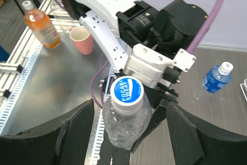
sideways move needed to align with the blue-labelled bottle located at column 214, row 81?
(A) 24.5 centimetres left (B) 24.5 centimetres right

(B) 24.5 centimetres right

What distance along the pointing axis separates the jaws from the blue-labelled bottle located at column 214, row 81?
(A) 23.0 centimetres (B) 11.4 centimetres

(A) 23.0 centimetres

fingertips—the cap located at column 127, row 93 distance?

1.4 centimetres.

